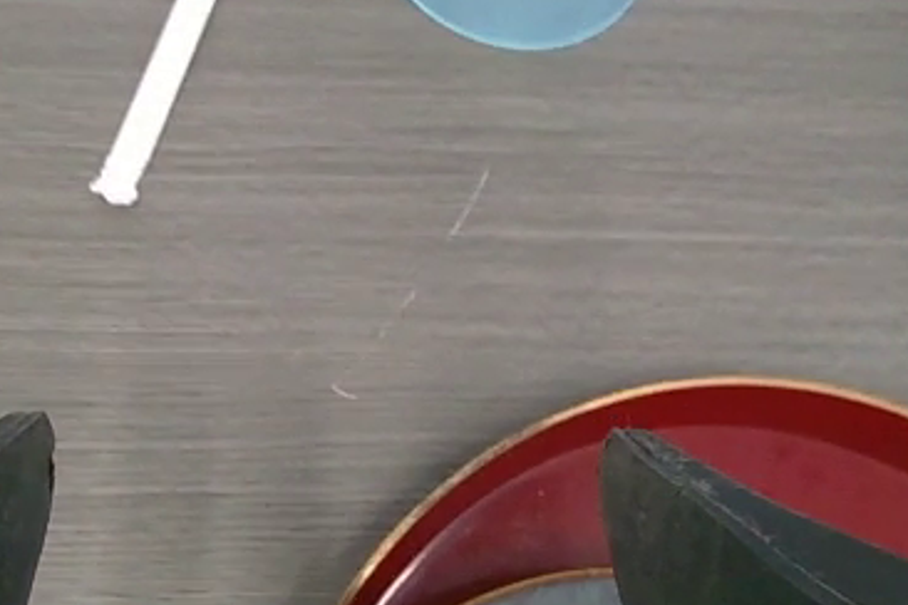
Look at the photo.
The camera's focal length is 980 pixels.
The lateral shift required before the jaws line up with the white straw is 0.07 metres to the left.
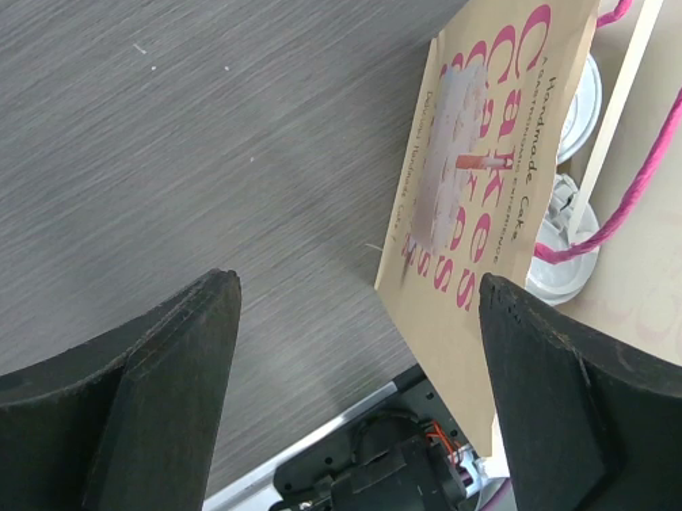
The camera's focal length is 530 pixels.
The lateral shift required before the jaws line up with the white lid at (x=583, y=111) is 0.13 metres to the right.
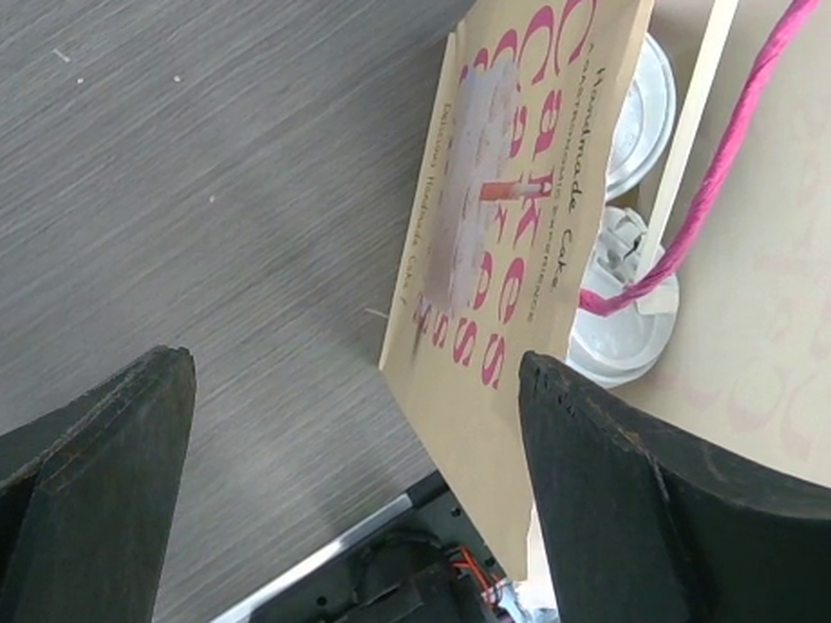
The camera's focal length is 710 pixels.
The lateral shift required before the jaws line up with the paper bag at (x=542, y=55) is 0.06 metres to the right.
